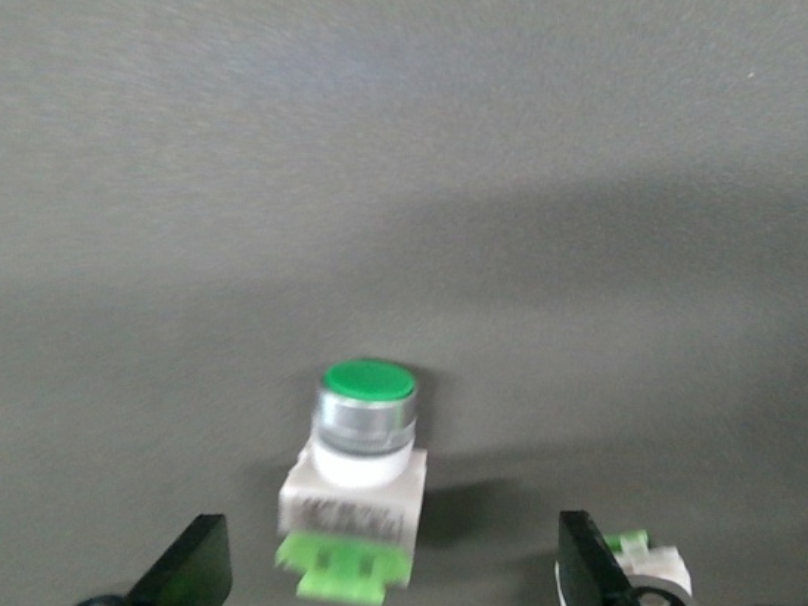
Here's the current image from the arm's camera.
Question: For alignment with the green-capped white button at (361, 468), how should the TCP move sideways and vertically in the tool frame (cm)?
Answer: 0.8 to the left, 2.8 up

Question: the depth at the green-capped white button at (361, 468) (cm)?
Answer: 15.2

